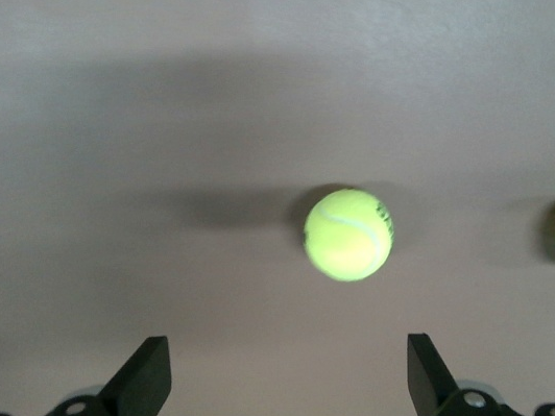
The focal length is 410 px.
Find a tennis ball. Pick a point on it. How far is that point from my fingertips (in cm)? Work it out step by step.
Where the fingertips would meet: pixel (288, 342), depth ≈ 16.4 cm
Tennis ball: pixel (348, 229), depth ≈ 27.8 cm
Ahead = object depth - fingertip depth = 27.8 - 16.4 = 11.4 cm
Right of the fingertips ≈ 3.4 cm
Down from the fingertips ≈ -3.6 cm
Straight-line distance = √(ahead² + right² + down²) = √(11.4² + 3.4² + (-3.6)²) = 12.4 cm
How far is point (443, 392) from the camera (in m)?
0.11
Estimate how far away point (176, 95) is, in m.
0.30
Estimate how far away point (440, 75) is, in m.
0.30
